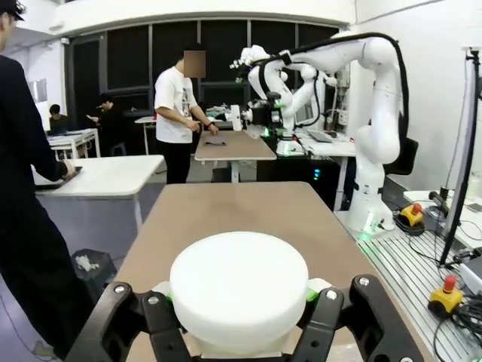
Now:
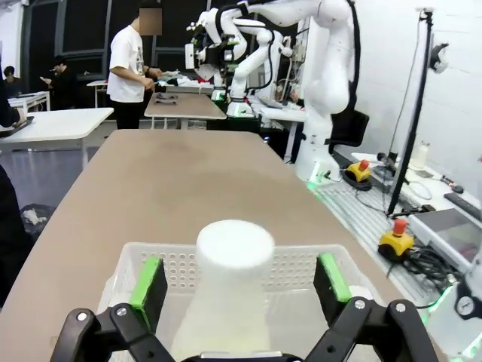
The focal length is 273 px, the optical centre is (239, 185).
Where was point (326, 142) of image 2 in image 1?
[379, 191]
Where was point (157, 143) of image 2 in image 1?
[209, 202]
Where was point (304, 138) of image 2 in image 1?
[357, 188]
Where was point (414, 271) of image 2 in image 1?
[462, 326]
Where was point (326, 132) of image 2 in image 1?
[378, 182]
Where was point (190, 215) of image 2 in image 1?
hidden
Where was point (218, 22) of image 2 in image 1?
[261, 76]
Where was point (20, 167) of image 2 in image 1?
[71, 204]
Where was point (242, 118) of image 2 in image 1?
[293, 157]
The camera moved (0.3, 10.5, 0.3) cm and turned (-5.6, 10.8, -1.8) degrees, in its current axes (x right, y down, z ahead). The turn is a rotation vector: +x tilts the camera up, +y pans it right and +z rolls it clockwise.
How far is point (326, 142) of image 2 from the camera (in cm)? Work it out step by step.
Match in image 1: (379, 191)
Lens distortion: too large to triangulate
Depth ≈ 100.7 cm
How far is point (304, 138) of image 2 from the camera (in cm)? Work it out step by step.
Match in image 1: (357, 188)
Lens distortion: too large to triangulate
Depth ≈ 102.7 cm
